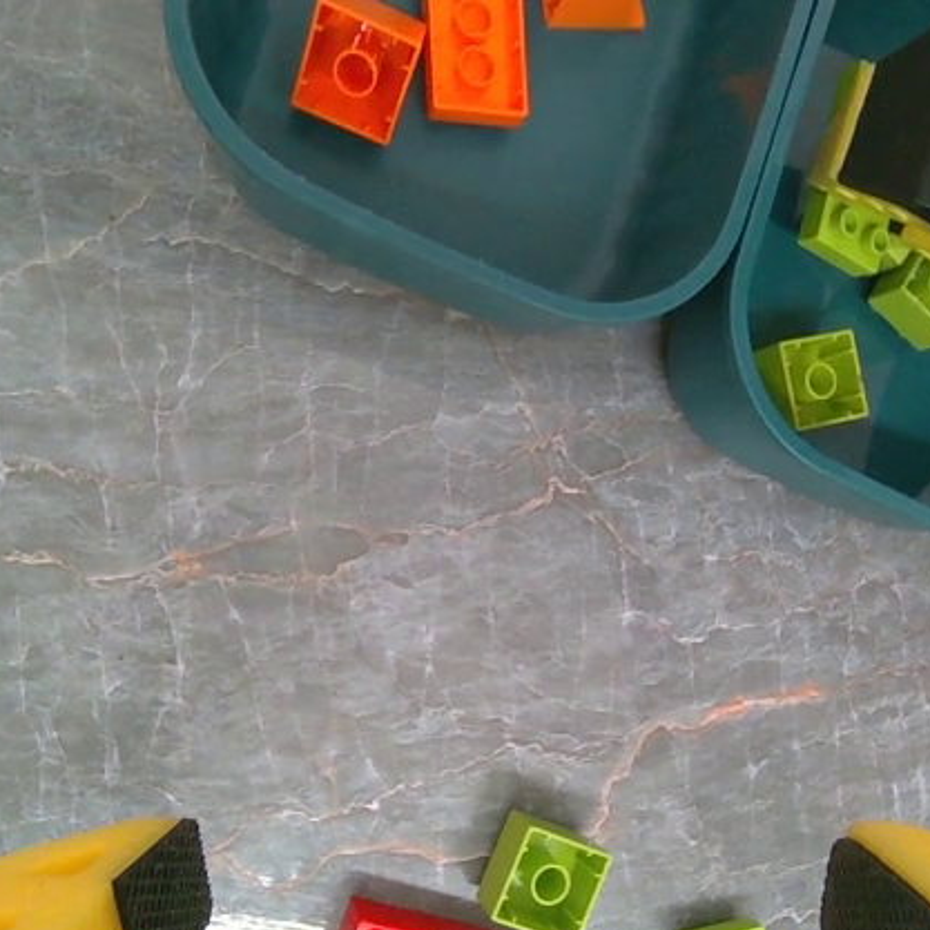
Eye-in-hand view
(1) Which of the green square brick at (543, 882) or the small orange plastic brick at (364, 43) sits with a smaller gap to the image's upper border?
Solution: the small orange plastic brick
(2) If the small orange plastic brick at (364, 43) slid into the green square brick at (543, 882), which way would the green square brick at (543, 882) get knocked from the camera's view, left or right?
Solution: right
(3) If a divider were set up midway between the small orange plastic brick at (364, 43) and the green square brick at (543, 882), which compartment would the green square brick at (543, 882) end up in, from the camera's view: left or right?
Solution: right
